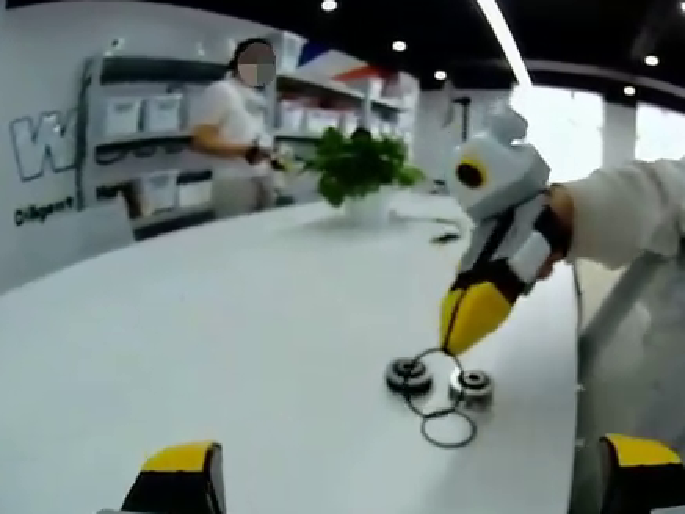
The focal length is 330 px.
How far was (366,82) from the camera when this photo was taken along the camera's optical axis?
3.458 metres

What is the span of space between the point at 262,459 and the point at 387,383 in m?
0.131

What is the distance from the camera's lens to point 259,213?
53.49 inches

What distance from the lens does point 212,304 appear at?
1.573 feet

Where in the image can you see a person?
(239,118)

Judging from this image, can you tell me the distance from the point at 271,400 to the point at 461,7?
4329mm

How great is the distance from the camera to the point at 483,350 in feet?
1.104

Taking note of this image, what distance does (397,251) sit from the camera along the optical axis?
734mm

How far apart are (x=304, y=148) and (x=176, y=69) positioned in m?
1.519

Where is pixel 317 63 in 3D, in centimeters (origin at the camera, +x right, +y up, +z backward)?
(-39.0, 226.9, -345.3)

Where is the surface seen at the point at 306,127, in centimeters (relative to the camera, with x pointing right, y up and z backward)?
(-37.1, 120.6, -295.7)

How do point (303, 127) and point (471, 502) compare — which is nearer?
point (471, 502)

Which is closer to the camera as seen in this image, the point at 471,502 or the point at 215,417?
the point at 471,502

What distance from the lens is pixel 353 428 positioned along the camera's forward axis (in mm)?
238

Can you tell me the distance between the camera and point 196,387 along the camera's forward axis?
11.35 inches

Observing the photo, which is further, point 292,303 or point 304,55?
point 304,55

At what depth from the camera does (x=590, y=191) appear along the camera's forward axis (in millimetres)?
225

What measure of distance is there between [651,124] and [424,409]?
5.856 metres
